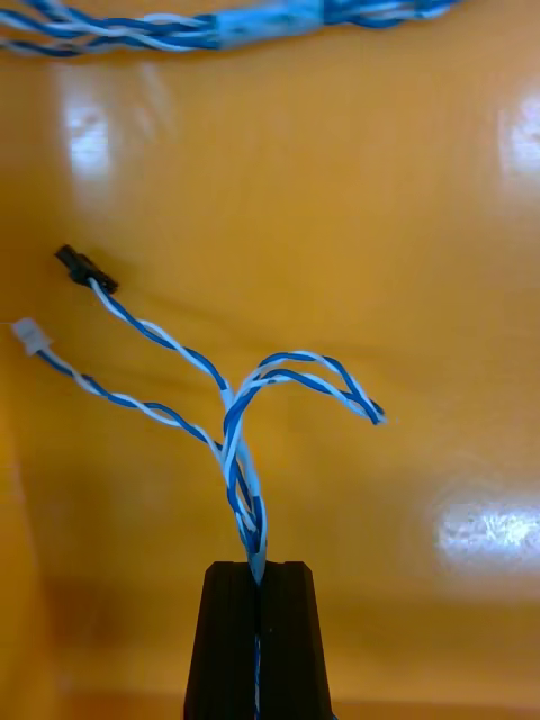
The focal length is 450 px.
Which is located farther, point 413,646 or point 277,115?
point 413,646

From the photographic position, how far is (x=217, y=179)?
0.10m

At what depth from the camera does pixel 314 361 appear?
0.358ft

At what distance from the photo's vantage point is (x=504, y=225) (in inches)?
3.84

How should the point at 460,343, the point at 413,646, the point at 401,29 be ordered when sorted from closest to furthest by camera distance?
1. the point at 401,29
2. the point at 460,343
3. the point at 413,646

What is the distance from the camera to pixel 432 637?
140 mm

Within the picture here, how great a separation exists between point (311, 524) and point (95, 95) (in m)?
0.12

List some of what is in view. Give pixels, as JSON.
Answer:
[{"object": "blue-white cable", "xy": [233, 446]}]

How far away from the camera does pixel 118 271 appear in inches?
4.07

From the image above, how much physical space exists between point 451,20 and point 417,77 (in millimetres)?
11

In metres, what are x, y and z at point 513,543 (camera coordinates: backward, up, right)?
(-0.126, -0.053, 0.073)

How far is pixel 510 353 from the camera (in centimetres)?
10.7

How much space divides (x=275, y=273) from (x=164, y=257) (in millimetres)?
26

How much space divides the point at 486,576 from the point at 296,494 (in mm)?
64

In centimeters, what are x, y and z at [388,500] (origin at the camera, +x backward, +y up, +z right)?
(-12.3, -3.9, 3.6)

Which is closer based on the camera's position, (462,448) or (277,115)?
(277,115)

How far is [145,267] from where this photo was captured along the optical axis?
0.10 metres

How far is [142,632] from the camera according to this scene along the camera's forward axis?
0.14m
